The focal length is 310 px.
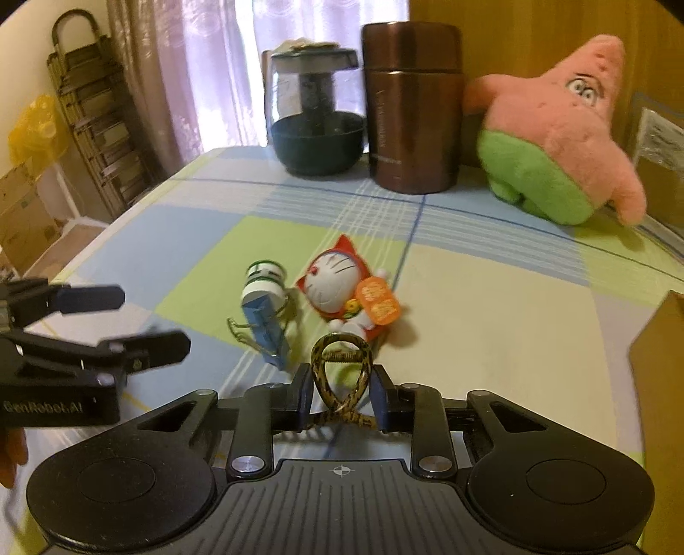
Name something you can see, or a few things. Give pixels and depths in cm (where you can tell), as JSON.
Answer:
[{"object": "white-and-green small bottle", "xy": [265, 282], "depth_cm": 20.8}, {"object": "cardboard box", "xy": [661, 384]}, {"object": "blue binder clip", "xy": [265, 327], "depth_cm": 17.8}]

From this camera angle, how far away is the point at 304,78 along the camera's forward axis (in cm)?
30.7

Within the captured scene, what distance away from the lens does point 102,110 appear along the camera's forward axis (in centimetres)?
129.4

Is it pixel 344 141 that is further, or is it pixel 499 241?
pixel 344 141

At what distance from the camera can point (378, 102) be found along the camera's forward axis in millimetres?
291

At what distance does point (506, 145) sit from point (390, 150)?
12.4cm

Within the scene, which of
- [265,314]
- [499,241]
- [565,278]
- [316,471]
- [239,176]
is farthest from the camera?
[239,176]

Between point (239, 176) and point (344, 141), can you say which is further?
point (239, 176)

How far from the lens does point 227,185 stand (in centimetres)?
38.5

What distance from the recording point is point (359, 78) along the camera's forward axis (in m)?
0.309

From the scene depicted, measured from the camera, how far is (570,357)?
0.576 ft

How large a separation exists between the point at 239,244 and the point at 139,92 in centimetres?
191.9

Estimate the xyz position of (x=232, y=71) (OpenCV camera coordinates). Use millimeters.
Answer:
(-481, -1006, 1124)

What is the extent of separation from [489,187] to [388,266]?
194mm

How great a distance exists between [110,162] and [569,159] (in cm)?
214.2

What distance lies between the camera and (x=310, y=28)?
0.934m

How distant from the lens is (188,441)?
0.061 metres

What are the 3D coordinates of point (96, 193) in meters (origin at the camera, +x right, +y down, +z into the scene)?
(-1.425, -0.599, 1.411)
